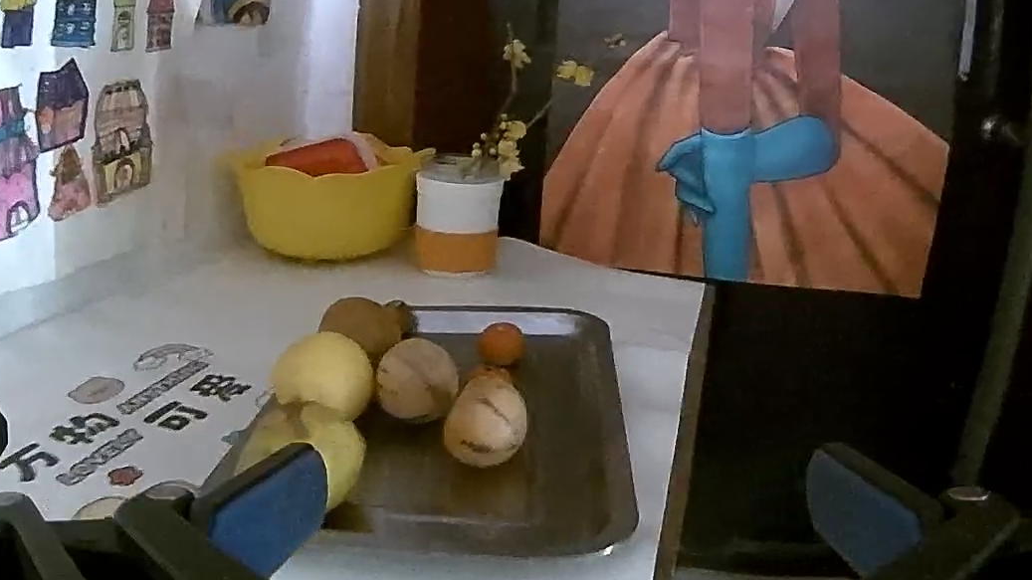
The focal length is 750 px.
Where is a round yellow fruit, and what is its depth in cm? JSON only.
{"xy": [322, 368], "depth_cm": 39.2}
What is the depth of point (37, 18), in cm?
42.4
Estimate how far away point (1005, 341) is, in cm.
101.3
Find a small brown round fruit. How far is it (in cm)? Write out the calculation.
Pixel: (417, 377)
Opposite edges: (417, 337), (417, 423)
Apparent size = 423 - 337 = 86 px
Real size ≈ 4.9 cm
Depth = focal length · real size / apparent size = 750 · 4.9 / 86 = 42.7 cm
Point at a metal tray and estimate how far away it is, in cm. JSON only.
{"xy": [566, 494], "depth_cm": 35.8}
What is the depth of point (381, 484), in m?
0.361
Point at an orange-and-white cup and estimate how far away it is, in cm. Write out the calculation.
Pixel: (456, 211)
Opposite edges: (456, 274), (460, 160)
Apparent size = √((460 - 456)² + (274 - 160)²) = 114 px
Real size ≈ 10.8 cm
Depth = focal length · real size / apparent size = 750 · 10.8 / 114 = 71.1 cm
